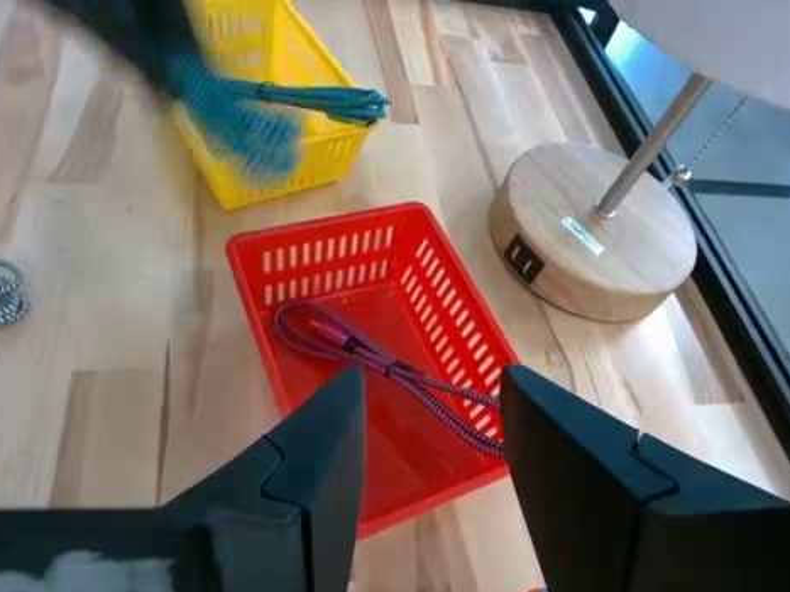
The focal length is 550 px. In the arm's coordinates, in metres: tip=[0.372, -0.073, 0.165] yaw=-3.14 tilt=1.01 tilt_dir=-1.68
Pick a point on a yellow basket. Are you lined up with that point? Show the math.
Yellow basket: at (266, 48)
Going straight down, the gripper lands at: (352, 569)
Gap right in the image ≈ -0.087 m
Gap up in the image ≈ 0.360 m
Image right, in the arm's axes = (cos(yaw), sin(yaw)) = (cos(-3.14), sin(-3.14)) = (-1.000, -0.002)
Image up, in the arm's axes = (-sin(yaw), cos(yaw)) = (0.002, -1.000)
Move = gap right * image right + gap up * image up = -0.087 * (-1.000, -0.002) + 0.360 * (0.002, -1.000) = (0.088, -0.360) m
New position = tip + move = (0.372, -0.073) + (0.088, -0.360) = (0.460, -0.433) m
Distance to move = sqrt(0.088^2 + (-0.360)^2) = 0.371 m
Lined up (within 0.02 m)? 0.371 >= 0.02, so no
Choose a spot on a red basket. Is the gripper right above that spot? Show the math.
Red basket: at (367, 261)
Going straight down, the gripper lands at: (352, 569)
Gap right in the image ≈ -0.002 m
Gap up in the image ≈ 0.157 m
Image right, in the arm's axes = (cos(yaw), sin(yaw)) = (cos(-3.14), sin(-3.14)) = (-1.000, -0.002)
Image up, in the arm's axes = (-sin(yaw), cos(yaw)) = (0.002, -1.000)
Move = gap right * image right + gap up * image up = -0.002 * (-1.000, -0.002) + 0.157 * (0.002, -1.000) = (0.002, -0.157) m
New position = tip + move = (0.372, -0.073) + (0.002, -0.157) = (0.374, -0.230) m
Distance to move = sqrt(0.002^2 + (-0.157)^2) = 0.157 m
Lined up (within 0.02 m)? 0.157 >= 0.02, so no
